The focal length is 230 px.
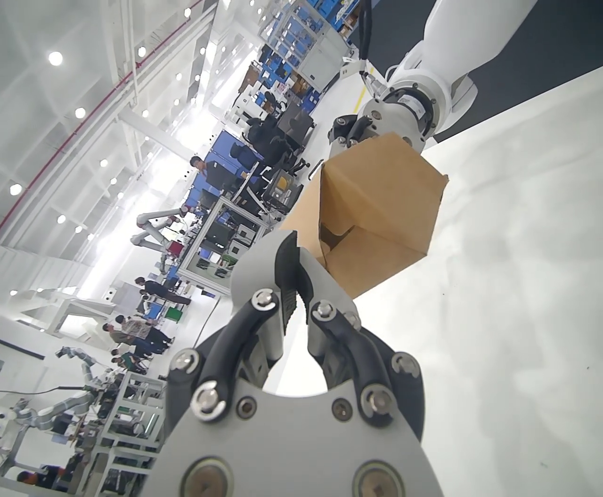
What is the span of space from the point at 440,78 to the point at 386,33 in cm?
65.1

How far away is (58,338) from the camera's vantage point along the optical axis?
199.24 inches

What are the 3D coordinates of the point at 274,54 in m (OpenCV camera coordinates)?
(-0.462, -4.630, 5.088)

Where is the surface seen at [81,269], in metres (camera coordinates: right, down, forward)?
(-5.608, 0.502, 5.626)

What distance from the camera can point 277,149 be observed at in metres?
3.598

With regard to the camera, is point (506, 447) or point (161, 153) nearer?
point (506, 447)

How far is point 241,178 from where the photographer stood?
3.126m

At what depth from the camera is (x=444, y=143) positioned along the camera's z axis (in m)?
0.454

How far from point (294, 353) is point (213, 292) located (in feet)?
9.138

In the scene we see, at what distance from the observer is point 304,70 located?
4.939 metres

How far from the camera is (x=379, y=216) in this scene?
0.136 metres

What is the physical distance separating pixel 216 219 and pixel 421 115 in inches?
147.59

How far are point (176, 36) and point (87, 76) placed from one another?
2.388 meters

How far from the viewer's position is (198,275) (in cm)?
287.1

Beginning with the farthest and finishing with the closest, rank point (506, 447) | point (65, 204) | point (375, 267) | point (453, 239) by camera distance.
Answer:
point (65, 204) > point (453, 239) > point (506, 447) > point (375, 267)

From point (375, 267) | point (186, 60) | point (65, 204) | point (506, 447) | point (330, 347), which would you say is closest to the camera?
point (330, 347)

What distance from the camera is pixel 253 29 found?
5.686m

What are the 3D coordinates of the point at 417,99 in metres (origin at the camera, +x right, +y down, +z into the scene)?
(0.128, -0.157, 0.224)

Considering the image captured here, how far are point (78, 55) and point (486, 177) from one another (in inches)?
256.04

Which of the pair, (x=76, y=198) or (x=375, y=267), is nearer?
(x=375, y=267)

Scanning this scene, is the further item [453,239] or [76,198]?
[76,198]

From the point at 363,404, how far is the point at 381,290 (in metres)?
0.394

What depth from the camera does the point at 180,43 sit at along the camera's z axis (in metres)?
5.140
